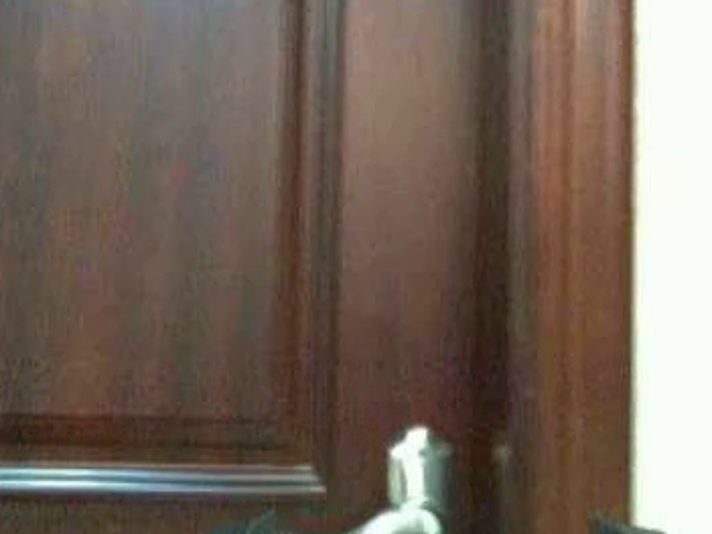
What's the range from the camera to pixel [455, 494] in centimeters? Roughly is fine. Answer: ~48 centimetres.
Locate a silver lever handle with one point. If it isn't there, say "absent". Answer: [388, 518]
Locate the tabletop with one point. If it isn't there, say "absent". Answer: absent
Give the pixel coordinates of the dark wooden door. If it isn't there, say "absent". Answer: [47, 183]
